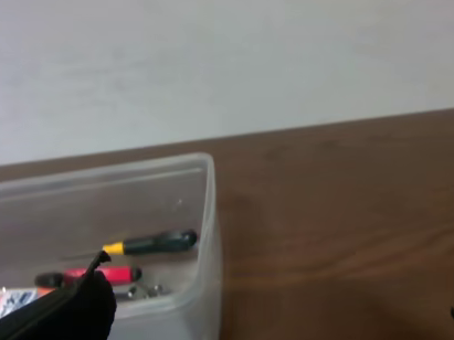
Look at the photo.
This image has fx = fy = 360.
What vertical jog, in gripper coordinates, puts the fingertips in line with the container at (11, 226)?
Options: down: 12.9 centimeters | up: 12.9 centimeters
down: 12.9 centimeters
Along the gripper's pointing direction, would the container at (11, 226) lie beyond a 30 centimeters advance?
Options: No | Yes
No
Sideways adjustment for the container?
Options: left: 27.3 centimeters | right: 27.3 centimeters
left: 27.3 centimeters
